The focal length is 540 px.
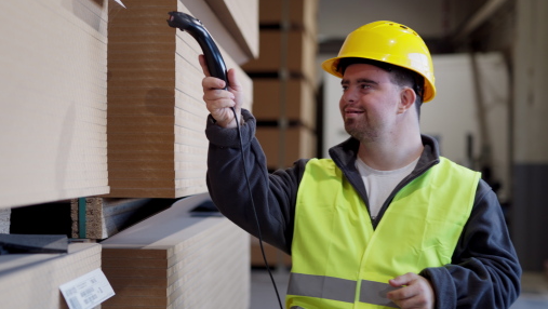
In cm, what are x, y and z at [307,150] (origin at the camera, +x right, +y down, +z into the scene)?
(41, -5, 664)

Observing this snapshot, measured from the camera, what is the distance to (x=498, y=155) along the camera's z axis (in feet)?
23.1

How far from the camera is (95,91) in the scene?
3.86ft

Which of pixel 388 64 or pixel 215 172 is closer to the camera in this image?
pixel 215 172

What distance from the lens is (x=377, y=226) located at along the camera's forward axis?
5.60 feet

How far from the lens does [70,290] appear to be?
105 centimetres

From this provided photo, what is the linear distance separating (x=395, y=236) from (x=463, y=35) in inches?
294

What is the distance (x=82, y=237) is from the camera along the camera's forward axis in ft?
4.75

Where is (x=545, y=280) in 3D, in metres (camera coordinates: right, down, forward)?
(2.97, 1.38, 5.93)

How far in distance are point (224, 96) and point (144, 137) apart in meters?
0.24

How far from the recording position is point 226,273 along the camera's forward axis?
2605 millimetres

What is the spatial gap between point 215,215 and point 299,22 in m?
3.70

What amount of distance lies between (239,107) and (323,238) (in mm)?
507

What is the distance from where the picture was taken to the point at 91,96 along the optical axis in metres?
1.15

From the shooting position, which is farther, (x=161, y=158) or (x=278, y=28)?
(x=278, y=28)

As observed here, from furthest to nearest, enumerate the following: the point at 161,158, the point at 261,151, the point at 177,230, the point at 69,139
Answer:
1. the point at 177,230
2. the point at 261,151
3. the point at 161,158
4. the point at 69,139

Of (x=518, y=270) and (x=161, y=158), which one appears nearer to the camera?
(x=161, y=158)

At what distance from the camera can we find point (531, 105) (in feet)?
20.5

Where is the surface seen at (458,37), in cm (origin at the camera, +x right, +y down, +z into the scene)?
(293, -186, 855)

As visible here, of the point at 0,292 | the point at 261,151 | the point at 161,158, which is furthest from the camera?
the point at 261,151

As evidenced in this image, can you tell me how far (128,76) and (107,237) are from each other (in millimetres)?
498

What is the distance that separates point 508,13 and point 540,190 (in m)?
2.42

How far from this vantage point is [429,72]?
6.51ft
